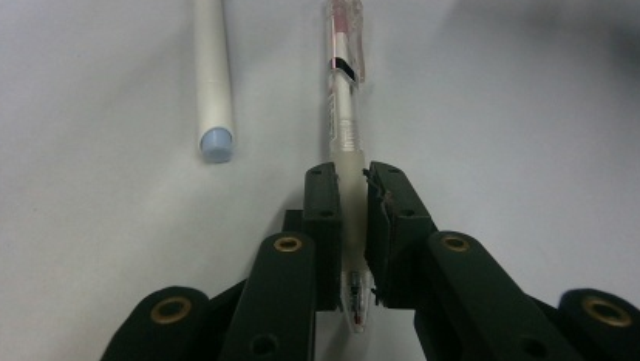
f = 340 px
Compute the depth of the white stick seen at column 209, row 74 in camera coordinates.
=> 12.6 centimetres.
